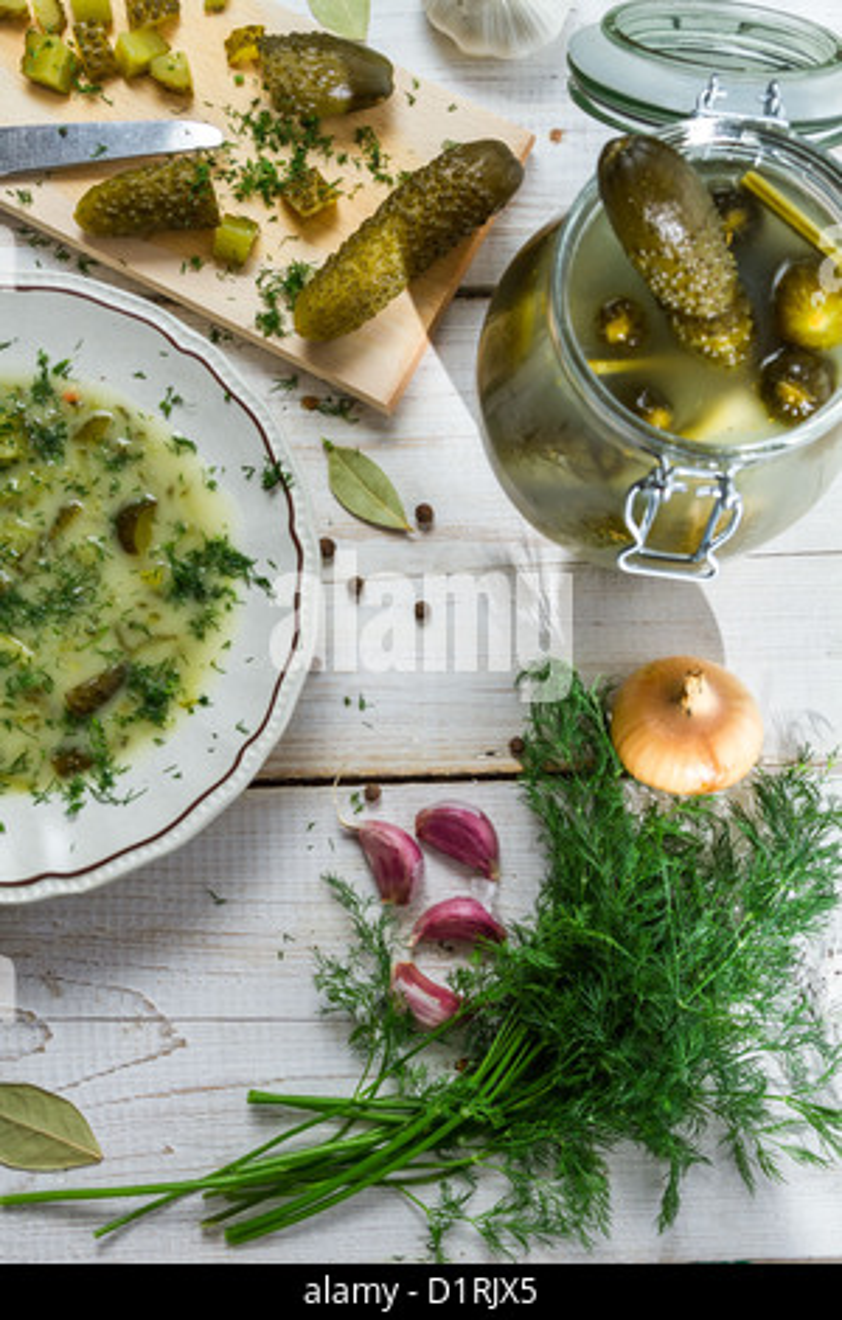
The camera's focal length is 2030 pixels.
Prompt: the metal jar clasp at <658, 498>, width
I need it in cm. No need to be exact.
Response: 4 centimetres

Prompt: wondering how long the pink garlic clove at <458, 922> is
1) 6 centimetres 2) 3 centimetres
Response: 2

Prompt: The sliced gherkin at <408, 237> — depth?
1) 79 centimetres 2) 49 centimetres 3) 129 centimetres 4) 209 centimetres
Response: 1

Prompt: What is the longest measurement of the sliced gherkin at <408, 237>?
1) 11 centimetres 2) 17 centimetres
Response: 1

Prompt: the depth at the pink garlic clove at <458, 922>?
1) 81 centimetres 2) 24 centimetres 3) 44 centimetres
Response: 1

